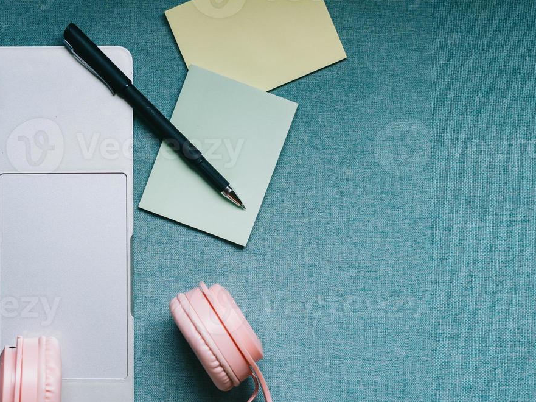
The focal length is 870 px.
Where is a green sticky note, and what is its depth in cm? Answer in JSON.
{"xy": [226, 147], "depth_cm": 58.7}
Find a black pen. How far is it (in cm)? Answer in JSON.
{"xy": [145, 108], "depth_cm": 57.6}
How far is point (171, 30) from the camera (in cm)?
58.9
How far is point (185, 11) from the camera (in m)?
0.588
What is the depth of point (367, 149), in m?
0.591
